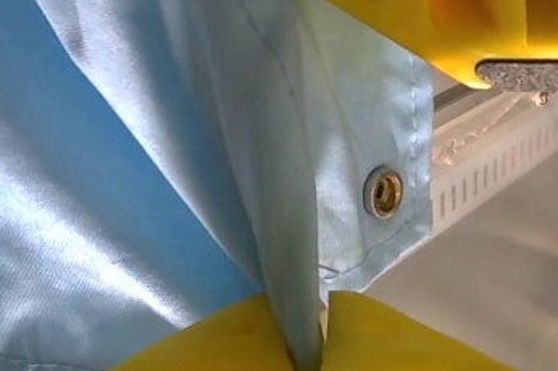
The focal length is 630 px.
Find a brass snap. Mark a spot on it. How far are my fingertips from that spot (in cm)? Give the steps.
Where the fingertips would meet: pixel (312, 329), depth ≈ 9.4 cm
Brass snap: pixel (386, 192), depth ≈ 13.2 cm
Ahead = object depth - fingertip depth = 13.2 - 9.4 = 3.8 cm
Right of the fingertips ≈ 1.6 cm
Down from the fingertips ≈ -1.5 cm
Total distance = √(ahead² + right² + down²) = √(3.8² + 1.6² + (-1.5)²) = 4.4 cm
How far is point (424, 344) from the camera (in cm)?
7.5
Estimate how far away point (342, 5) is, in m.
0.10
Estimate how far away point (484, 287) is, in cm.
43.0
